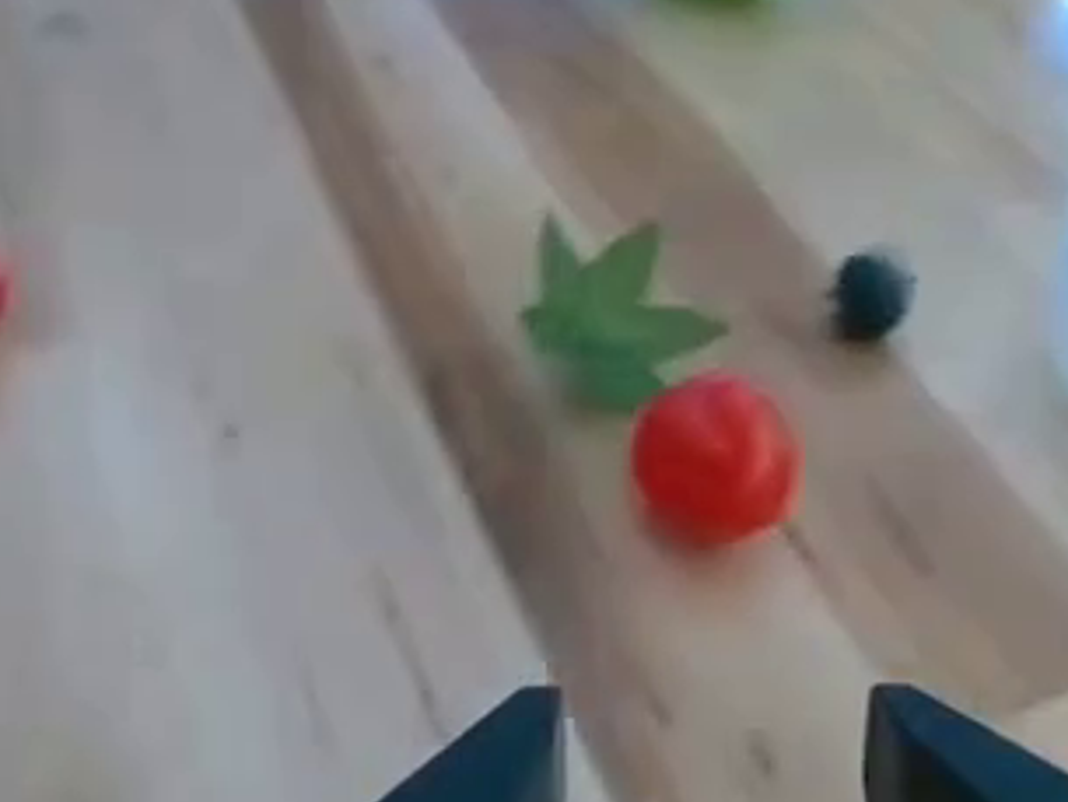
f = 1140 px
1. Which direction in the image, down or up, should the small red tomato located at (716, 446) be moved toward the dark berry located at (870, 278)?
up
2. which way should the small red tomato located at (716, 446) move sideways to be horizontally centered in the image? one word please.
left
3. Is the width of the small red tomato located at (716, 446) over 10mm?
yes
